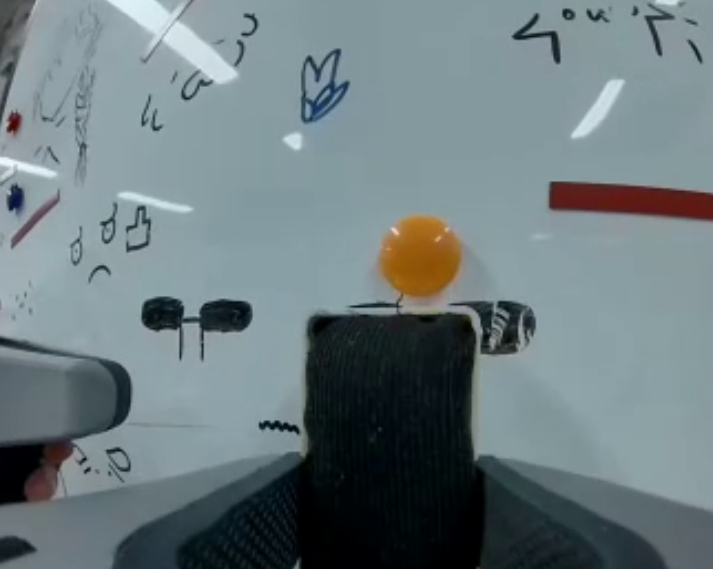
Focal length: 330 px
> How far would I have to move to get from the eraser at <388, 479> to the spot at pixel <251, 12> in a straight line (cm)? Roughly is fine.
Around 24 centimetres, point to point.
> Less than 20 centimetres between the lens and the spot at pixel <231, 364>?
yes
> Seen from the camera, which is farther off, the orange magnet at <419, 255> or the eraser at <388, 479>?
The orange magnet is farther.
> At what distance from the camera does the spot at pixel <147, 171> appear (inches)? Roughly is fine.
7 inches.
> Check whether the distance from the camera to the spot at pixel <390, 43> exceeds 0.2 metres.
no
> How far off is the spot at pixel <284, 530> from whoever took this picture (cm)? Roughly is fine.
Close to 9 centimetres.
